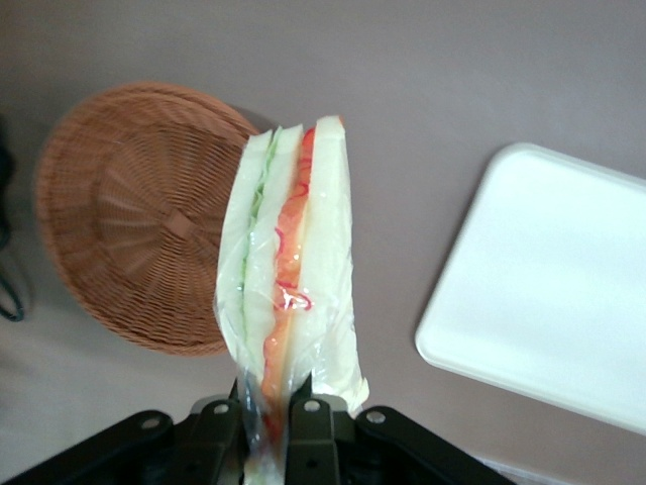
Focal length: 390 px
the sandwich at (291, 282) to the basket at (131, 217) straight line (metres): 0.381
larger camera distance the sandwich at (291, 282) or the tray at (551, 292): tray
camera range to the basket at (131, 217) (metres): 0.451
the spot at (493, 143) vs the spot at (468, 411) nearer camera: spot at (493, 143)
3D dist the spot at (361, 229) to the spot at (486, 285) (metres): 0.154
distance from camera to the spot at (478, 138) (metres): 0.395
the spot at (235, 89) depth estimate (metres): 0.406
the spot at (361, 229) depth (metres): 0.439
